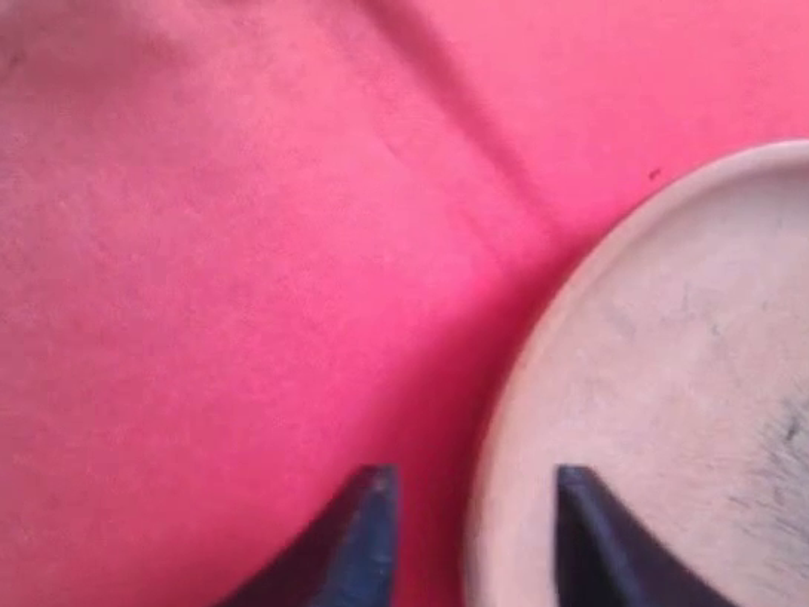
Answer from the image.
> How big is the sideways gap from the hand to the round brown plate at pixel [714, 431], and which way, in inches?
2.0 in to the right.
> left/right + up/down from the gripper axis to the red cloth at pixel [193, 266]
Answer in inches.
1.8 in to the left / 1.5 in up.
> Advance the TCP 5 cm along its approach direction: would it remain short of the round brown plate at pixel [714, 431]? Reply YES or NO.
NO.
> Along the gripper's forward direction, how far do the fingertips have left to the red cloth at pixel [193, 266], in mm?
12 mm.
